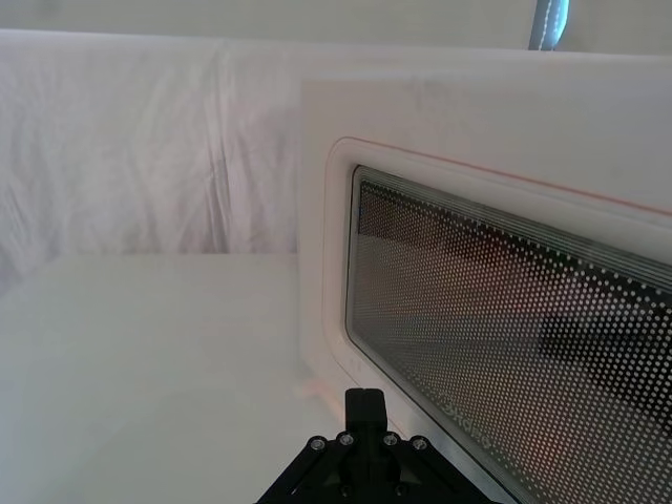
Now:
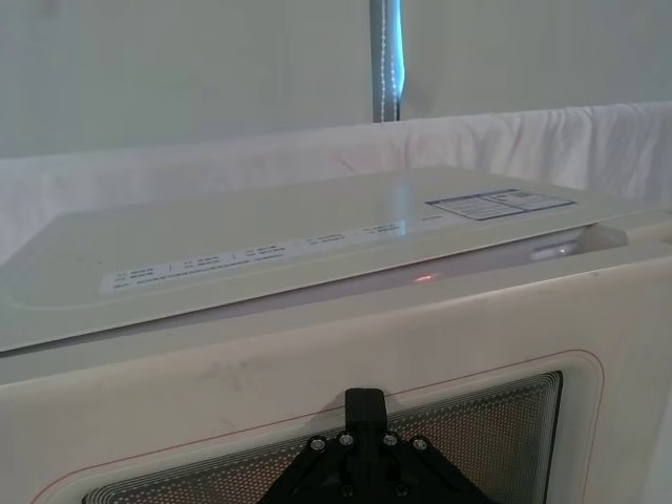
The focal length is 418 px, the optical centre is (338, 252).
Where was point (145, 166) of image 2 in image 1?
[351, 56]
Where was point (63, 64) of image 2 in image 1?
out of view
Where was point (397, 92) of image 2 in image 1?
[555, 38]
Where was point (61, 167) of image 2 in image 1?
[294, 48]
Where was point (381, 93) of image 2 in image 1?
[540, 38]
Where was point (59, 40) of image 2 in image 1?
out of view
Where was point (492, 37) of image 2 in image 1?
out of view
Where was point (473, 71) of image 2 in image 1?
[640, 24]
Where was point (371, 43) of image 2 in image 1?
out of view
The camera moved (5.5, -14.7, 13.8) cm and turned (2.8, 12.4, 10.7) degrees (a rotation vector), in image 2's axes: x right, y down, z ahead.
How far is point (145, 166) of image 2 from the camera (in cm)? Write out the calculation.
In image 1: (351, 56)
Lens distortion: small
Without the rotation = (351, 56) rotated by (-2.8, -12.4, -10.7) degrees = (226, 85)
Parallax in x = 226 − 145 = 81 px
Pixels from centre = 226 − 338 = -112 px
Depth = (focal length × move right − pixels from centre × move ahead) / parallax = (418 × 5.5 − (-112) × 13.8) / 81 = (2299 − (-1545.6)) / 81 = 3844.6 / 81 = 47.5 cm
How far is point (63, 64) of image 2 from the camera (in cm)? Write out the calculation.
In image 1: out of view, so can't triangulate
Depth by eye ≈ 62.5 cm
